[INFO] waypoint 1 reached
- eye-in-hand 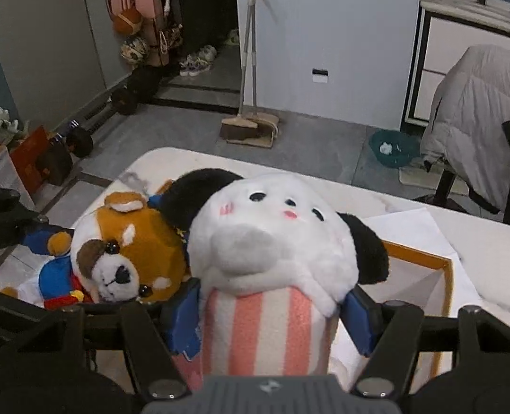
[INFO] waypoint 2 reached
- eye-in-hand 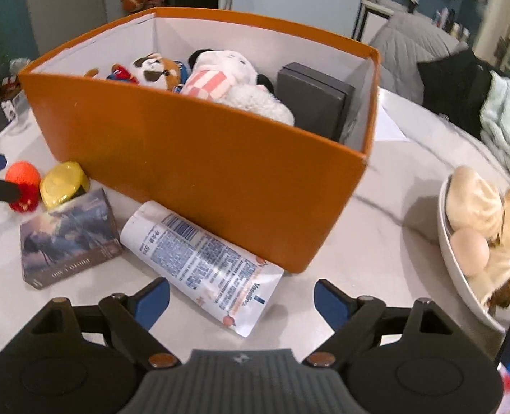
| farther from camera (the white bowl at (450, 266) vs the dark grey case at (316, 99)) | the dark grey case |
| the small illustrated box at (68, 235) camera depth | 17 cm |
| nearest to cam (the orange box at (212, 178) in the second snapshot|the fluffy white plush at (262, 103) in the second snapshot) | the orange box |
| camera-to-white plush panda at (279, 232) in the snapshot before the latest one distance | 12 cm |
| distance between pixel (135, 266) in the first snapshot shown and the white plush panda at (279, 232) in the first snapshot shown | 9 cm |
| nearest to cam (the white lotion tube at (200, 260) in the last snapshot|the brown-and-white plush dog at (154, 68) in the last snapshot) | the white lotion tube |
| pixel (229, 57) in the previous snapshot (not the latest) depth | 299 cm |
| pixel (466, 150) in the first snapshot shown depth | 74 cm |
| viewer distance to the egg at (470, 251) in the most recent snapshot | 17 cm |
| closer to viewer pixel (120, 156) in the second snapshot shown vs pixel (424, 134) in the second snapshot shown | pixel (120, 156) in the second snapshot shown |
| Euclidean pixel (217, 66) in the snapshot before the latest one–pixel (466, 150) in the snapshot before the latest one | 248 cm |
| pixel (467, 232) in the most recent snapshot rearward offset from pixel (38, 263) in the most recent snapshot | 3 cm |
